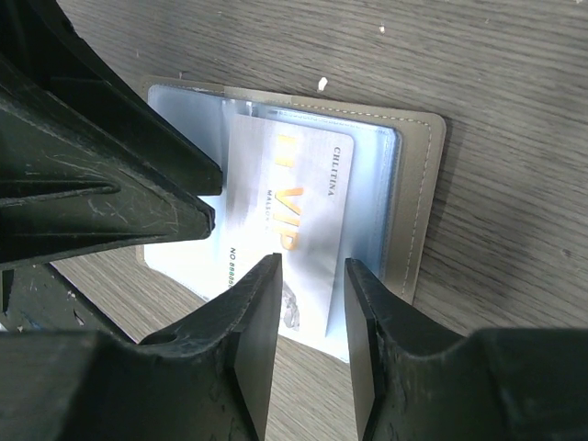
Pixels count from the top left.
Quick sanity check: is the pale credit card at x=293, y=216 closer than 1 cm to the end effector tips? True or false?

False

